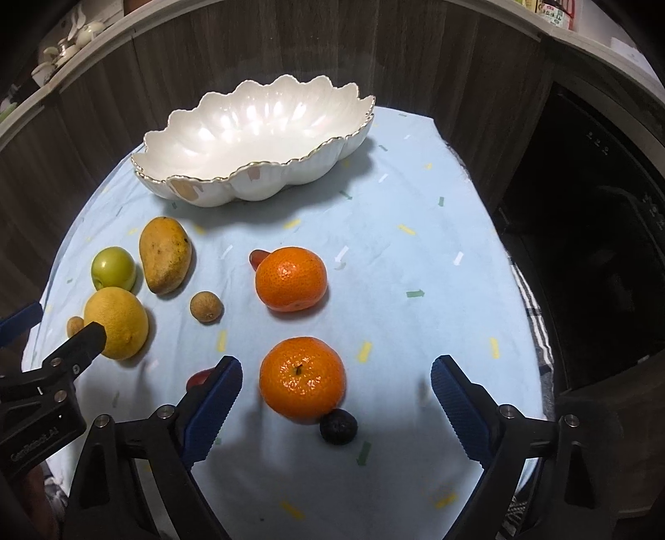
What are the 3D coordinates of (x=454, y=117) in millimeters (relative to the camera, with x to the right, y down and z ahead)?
(288, -413, 479)

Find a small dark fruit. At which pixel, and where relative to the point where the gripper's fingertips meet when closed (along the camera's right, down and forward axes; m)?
(338, 426), offset (0.000, 0.040, -0.005)

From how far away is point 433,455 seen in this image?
0.392 feet

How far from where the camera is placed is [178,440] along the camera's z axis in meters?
0.06

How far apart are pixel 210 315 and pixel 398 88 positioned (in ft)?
1.90

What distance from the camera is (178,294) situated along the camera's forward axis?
178 millimetres

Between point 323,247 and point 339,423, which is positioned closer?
point 339,423

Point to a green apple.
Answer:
[113,268]

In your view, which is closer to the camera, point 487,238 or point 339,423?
point 339,423

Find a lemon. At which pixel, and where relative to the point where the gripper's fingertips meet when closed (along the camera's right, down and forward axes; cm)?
(118, 322), offset (-14.6, -1.3, -0.5)

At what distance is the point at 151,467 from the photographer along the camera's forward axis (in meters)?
0.04

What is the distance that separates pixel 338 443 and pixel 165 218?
219mm

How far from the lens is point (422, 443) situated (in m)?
0.12

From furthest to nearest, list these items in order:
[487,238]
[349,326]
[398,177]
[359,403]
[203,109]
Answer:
[203,109] > [398,177] > [487,238] > [349,326] > [359,403]

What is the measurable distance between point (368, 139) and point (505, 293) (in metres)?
0.25

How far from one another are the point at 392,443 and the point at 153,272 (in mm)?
204

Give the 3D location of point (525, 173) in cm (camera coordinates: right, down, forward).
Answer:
(51.4, -30.6, 50.5)

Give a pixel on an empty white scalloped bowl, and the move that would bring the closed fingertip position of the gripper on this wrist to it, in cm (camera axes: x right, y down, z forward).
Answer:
(249, 137), offset (-12.1, -24.1, 16.7)

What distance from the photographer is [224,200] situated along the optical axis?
197mm

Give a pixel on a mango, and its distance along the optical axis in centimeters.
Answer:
(166, 256), 16.6 centimeters

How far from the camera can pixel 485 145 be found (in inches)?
20.97

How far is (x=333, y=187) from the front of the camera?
0.24 meters
